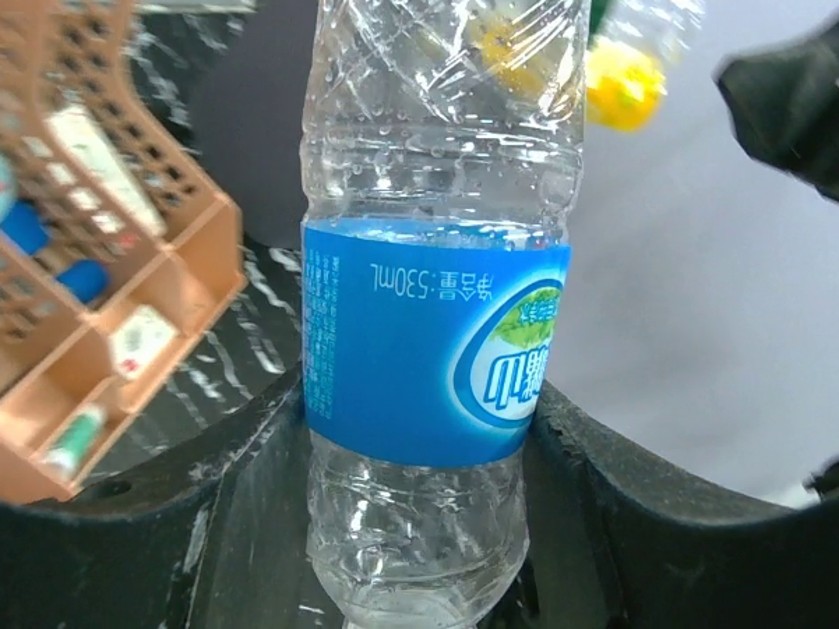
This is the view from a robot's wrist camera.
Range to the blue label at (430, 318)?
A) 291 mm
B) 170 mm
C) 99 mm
C
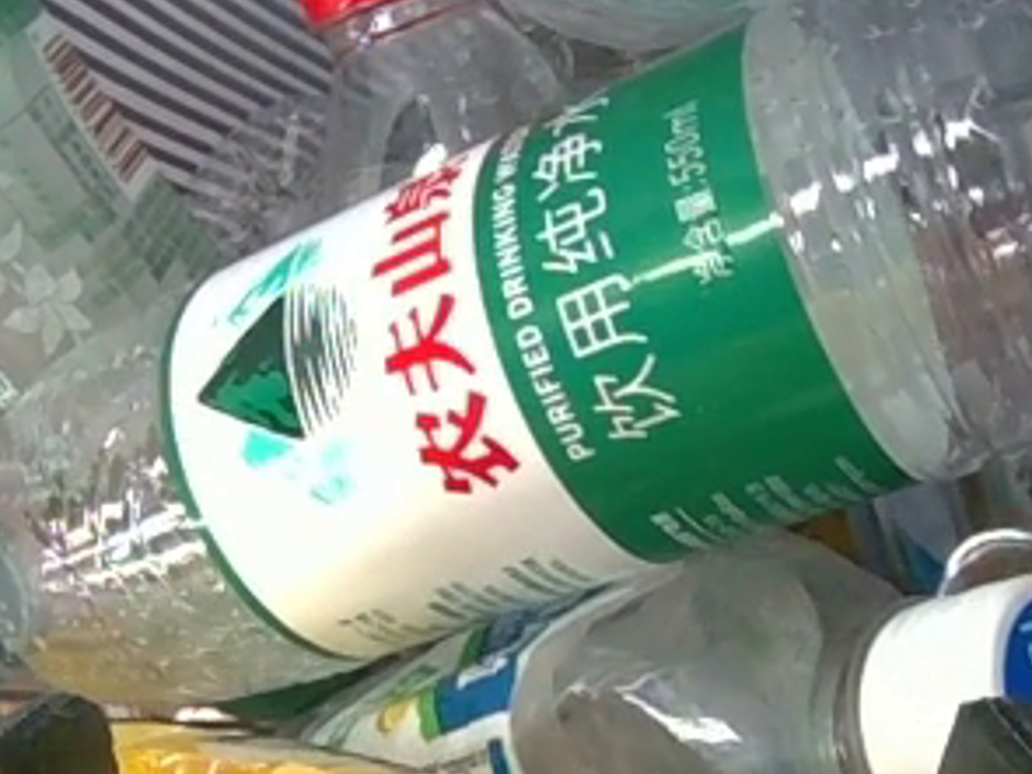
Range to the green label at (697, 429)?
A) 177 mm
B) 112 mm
A
